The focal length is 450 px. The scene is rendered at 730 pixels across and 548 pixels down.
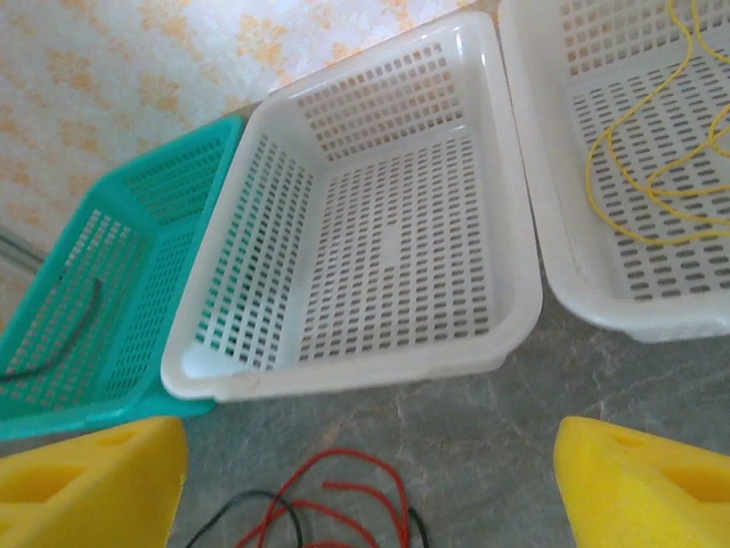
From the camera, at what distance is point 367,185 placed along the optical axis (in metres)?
0.490

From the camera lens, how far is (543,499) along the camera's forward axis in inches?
10.33

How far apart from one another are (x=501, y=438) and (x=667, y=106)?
1.011 ft

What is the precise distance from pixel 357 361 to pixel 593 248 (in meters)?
0.190

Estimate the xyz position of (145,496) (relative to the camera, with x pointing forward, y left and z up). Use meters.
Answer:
(0.079, 0.040, -0.040)

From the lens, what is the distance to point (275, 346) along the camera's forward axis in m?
0.399

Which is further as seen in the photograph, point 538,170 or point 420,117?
point 420,117

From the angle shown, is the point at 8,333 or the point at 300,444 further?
the point at 8,333

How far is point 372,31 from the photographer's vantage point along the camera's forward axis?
0.440 m

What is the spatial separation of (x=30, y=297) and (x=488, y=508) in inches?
19.99

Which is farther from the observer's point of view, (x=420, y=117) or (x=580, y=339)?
(x=420, y=117)

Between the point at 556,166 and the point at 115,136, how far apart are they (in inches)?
20.78

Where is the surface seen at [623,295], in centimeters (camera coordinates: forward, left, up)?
(30.3, -17.4, -1.7)

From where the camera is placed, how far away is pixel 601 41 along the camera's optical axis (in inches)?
16.00

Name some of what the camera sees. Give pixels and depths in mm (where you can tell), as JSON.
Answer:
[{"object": "grey table", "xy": [513, 411], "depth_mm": 298}, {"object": "yellow cable", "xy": [639, 188]}, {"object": "short dark strand", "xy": [87, 323]}, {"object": "teal basket", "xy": [114, 285], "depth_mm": 567}]

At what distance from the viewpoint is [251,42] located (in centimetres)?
45.6

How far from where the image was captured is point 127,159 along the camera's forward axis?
586mm

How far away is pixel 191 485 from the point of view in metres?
0.380
